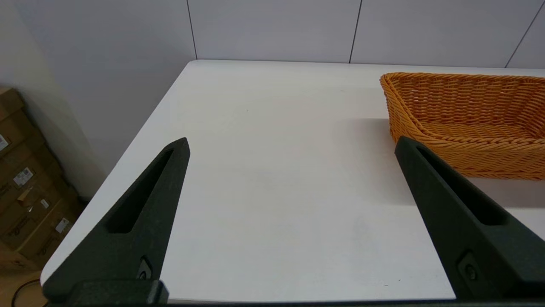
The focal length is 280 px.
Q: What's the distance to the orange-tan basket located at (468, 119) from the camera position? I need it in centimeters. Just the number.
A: 49.0
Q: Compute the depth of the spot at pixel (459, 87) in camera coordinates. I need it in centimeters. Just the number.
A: 46.2
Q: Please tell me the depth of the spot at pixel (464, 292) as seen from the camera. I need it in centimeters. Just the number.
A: 7.9
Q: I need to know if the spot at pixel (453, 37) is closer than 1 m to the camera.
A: yep
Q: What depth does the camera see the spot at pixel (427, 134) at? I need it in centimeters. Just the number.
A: 34.0
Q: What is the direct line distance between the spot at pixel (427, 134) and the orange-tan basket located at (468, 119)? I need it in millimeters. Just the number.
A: 221
